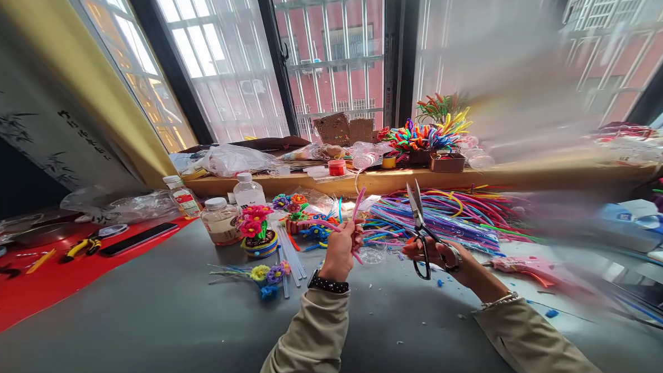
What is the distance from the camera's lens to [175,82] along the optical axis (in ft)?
3.663

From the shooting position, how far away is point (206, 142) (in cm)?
137.9

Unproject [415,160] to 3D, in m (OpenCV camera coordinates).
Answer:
(0.337, -0.137, 0.683)

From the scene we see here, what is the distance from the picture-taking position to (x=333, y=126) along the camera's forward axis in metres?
1.132

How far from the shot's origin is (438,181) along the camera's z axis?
58.3 cm

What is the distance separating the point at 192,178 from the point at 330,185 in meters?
0.593

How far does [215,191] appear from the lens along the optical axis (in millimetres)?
816

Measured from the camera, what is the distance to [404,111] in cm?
100.9

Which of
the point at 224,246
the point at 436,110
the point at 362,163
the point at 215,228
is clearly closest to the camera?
the point at 215,228

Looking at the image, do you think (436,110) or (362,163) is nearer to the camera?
(362,163)

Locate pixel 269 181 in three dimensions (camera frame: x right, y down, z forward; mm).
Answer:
(-228, -26, 669)

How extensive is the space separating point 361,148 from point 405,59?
0.727 m

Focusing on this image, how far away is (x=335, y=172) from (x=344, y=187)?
0.456 feet

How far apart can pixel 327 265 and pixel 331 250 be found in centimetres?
2.6

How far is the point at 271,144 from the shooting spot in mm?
1025

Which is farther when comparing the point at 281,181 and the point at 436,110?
the point at 436,110

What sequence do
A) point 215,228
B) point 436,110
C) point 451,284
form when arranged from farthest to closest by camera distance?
point 436,110 > point 215,228 > point 451,284

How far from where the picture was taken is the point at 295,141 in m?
1.002

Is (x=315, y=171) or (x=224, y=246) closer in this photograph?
(x=224, y=246)

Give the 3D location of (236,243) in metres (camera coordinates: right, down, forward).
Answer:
(-0.246, 0.197, 0.482)

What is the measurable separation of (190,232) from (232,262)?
0.198 m

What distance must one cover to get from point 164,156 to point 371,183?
2.667 feet

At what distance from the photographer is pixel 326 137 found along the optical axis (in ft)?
3.837
